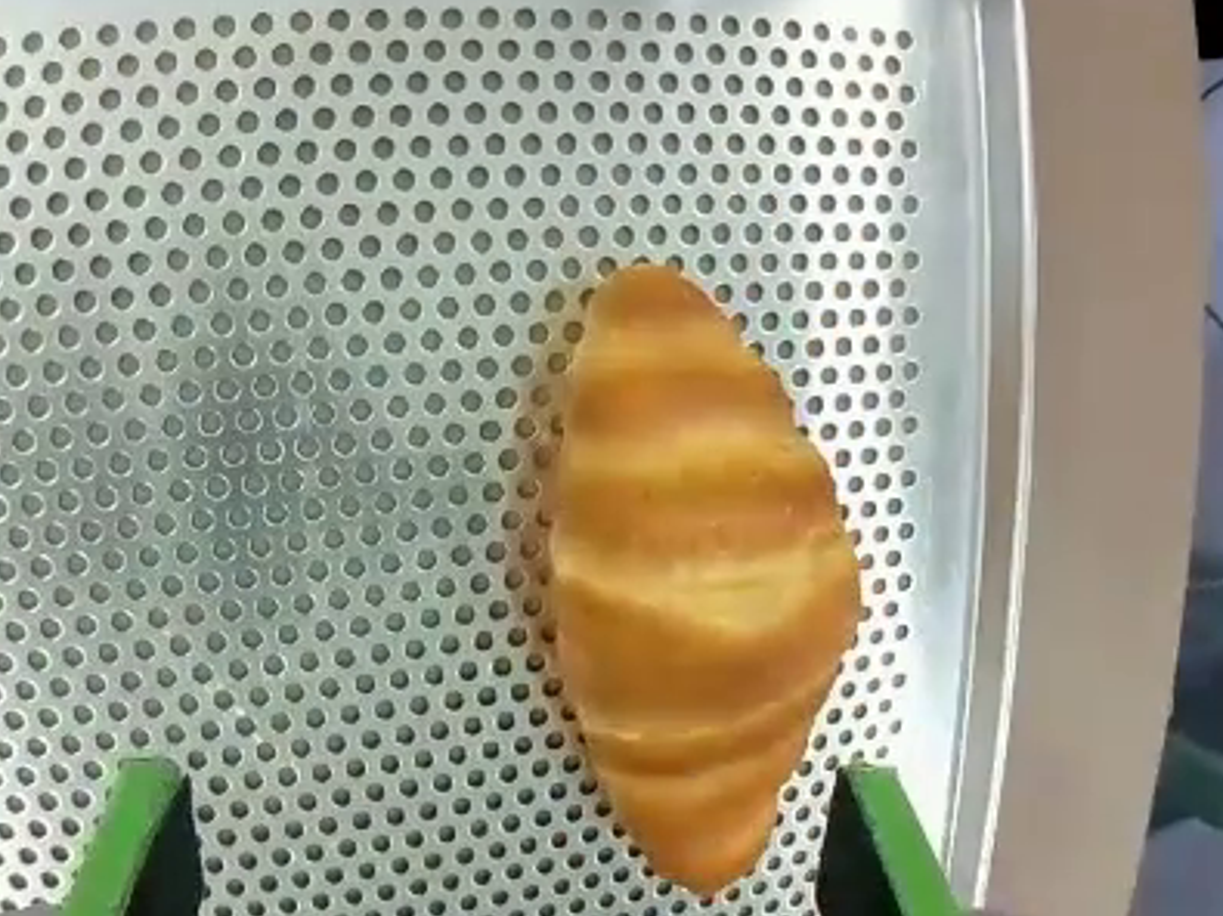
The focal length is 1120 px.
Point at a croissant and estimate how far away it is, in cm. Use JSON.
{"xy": [707, 592], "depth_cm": 21.3}
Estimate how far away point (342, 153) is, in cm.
23.0
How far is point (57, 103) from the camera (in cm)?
21.1
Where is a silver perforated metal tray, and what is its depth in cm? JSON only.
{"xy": [47, 311], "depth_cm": 22.1}
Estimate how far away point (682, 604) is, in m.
0.213
